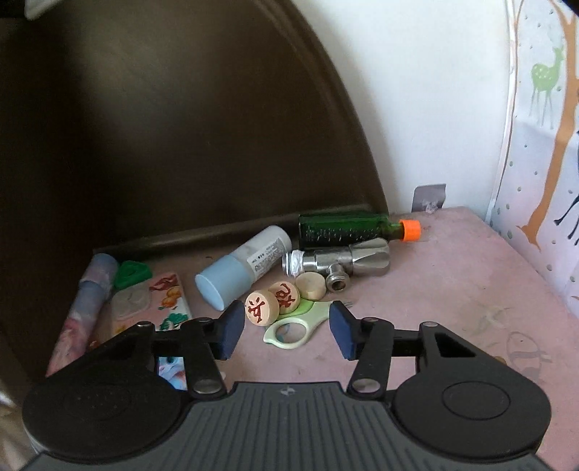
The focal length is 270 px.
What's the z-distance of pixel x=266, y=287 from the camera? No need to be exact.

9 in

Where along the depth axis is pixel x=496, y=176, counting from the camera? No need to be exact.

12 in

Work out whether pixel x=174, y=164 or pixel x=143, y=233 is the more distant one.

pixel x=143, y=233

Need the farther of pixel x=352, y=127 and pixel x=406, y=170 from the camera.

pixel x=406, y=170

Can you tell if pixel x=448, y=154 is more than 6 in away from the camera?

yes

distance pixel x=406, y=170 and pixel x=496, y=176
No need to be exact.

7 in

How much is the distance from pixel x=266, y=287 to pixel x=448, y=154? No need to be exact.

11 in

